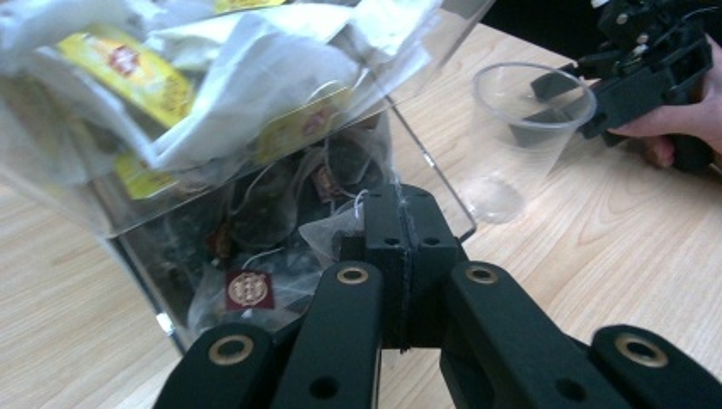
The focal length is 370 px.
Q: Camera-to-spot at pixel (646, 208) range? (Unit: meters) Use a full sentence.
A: Looking through the camera, the spot at pixel (646, 208) is about 0.277 m away.
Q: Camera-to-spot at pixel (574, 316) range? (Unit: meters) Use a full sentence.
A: Looking through the camera, the spot at pixel (574, 316) is about 0.222 m away.
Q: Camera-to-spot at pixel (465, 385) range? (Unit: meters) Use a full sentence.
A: Looking through the camera, the spot at pixel (465, 385) is about 0.069 m away.
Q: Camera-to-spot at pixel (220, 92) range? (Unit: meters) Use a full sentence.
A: Looking through the camera, the spot at pixel (220, 92) is about 0.075 m away.
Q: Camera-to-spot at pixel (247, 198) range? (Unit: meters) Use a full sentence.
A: Looking through the camera, the spot at pixel (247, 198) is about 0.171 m away.
